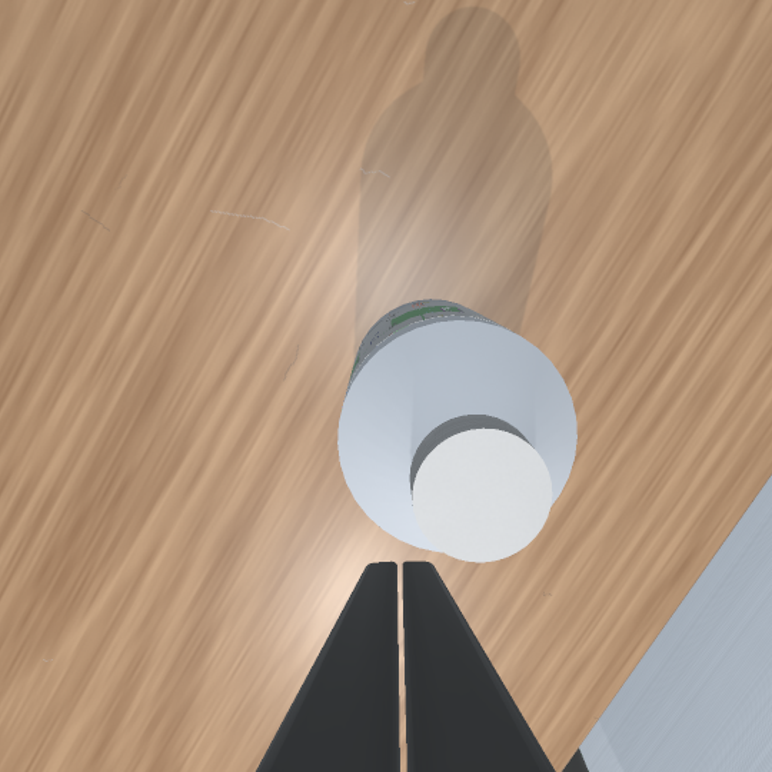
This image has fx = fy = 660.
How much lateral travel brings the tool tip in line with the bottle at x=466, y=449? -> Best guess: 1.4 centimetres right.
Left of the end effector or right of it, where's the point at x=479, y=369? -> Right, I think.
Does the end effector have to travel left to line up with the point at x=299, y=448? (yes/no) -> Yes
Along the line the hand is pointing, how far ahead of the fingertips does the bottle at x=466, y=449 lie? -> Around 3.1 centimetres forward.
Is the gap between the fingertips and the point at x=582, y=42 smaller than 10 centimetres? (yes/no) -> No
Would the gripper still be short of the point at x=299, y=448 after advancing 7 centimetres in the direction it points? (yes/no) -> Yes
